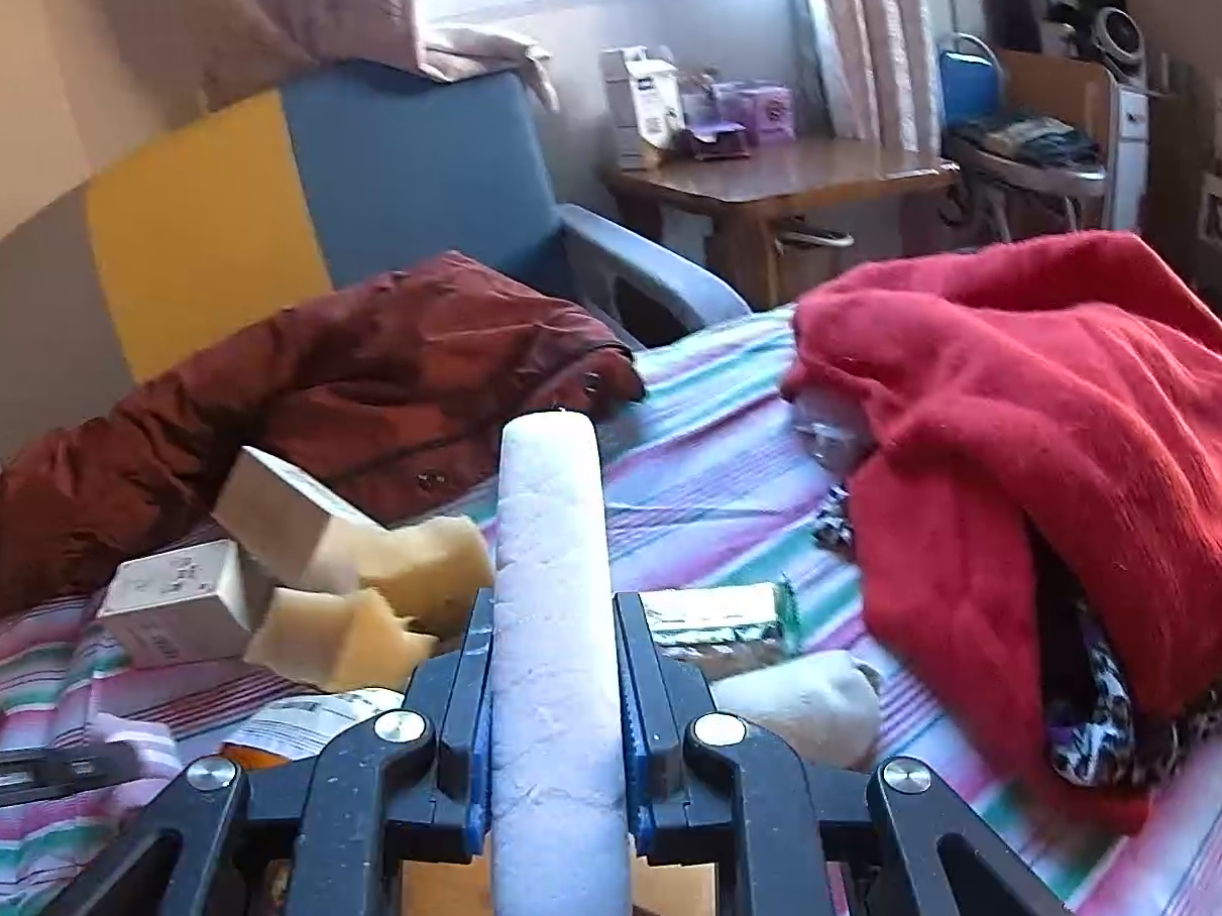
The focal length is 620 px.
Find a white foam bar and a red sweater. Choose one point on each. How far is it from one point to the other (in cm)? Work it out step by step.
White foam bar: at (553, 527), depth ≈ 10.6 cm
Red sweater: at (1063, 446), depth ≈ 18.2 cm
Gap in the image plane ≈ 19.9 cm
Depth gap = 18.2 - 10.6 = 7.6 cm
Distance = √(gap in the image plane² + depth gap²) = √(19.9² + 7.6²) = 21.3 cm
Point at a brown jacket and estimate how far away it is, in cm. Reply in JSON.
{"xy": [316, 406], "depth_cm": 39.8}
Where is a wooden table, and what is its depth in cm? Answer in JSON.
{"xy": [780, 184], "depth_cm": 81.6}
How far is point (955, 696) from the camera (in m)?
0.198
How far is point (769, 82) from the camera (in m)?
1.174
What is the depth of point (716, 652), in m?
0.242
